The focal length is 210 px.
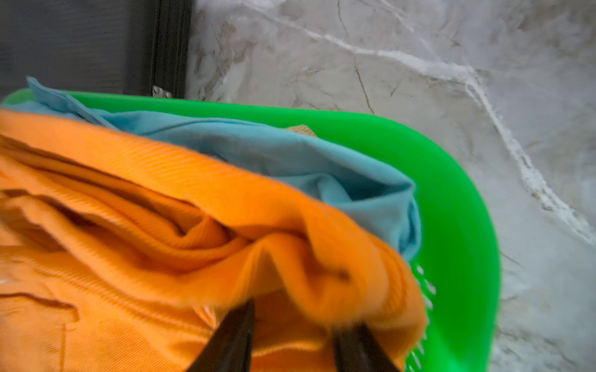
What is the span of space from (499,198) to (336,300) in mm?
176

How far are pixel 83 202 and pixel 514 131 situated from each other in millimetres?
271

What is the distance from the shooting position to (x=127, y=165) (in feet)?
0.279

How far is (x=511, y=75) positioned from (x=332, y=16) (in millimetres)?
150

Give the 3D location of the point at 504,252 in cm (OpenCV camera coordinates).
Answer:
(16.3, 4.9, 16.1)

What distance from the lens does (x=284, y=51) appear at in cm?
20.6

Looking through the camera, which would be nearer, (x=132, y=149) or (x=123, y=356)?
(x=132, y=149)

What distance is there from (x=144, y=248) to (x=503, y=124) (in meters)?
0.246

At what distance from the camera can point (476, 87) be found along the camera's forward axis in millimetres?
164

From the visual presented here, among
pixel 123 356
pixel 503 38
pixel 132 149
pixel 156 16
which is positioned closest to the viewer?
pixel 132 149

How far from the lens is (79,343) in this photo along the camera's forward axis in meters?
0.121

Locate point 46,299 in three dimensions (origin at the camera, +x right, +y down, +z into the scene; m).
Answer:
(-0.138, 0.060, 0.116)

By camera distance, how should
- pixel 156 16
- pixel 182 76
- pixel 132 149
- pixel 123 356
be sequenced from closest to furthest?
pixel 132 149
pixel 123 356
pixel 156 16
pixel 182 76

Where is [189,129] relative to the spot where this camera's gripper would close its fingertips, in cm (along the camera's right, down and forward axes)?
(-4.9, -7.5, 0.2)

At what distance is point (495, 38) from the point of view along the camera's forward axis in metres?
0.161

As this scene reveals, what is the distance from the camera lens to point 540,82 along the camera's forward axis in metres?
0.154

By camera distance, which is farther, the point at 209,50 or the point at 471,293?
the point at 209,50

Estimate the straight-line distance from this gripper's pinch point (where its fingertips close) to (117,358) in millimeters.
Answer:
110

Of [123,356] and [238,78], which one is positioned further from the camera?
[238,78]

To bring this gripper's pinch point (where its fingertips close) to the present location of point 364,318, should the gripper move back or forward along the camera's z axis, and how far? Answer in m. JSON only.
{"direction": "back", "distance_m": 0.027}

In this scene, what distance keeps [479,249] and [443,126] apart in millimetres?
120

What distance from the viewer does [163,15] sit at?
19.1cm

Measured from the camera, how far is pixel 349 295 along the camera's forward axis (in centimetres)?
6.4

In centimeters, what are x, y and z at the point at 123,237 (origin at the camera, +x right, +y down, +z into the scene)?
(-7.5, 2.1, 9.1)

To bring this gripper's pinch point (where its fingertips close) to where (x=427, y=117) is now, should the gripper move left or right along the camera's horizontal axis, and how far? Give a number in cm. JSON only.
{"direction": "right", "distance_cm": 11.0}

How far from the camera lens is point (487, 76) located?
0.532 ft

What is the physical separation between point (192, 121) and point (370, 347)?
0.355ft
